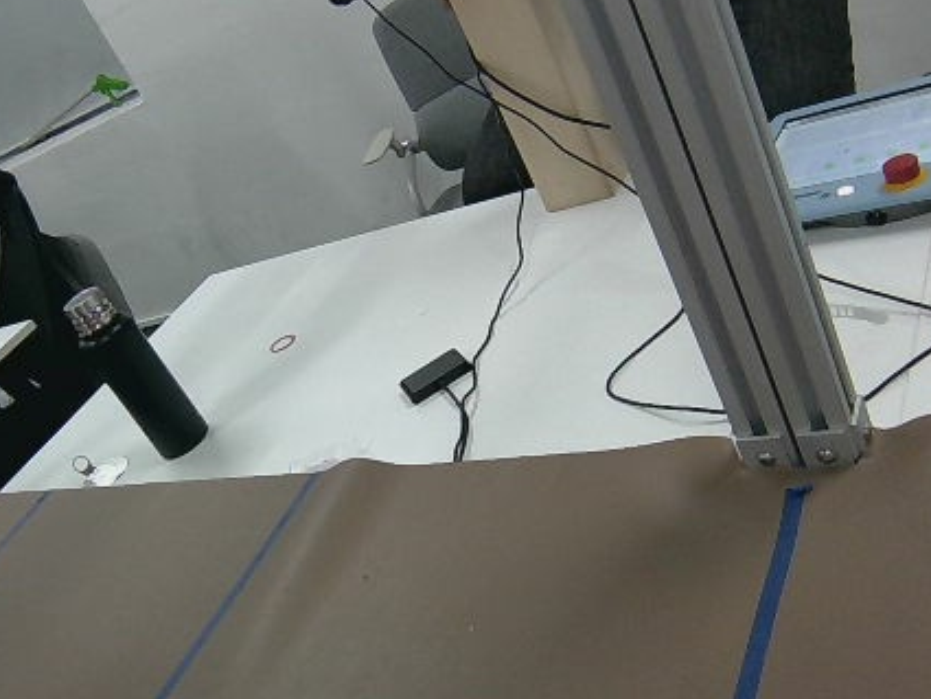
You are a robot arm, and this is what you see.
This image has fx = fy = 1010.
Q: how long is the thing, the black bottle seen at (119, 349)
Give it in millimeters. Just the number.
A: 231
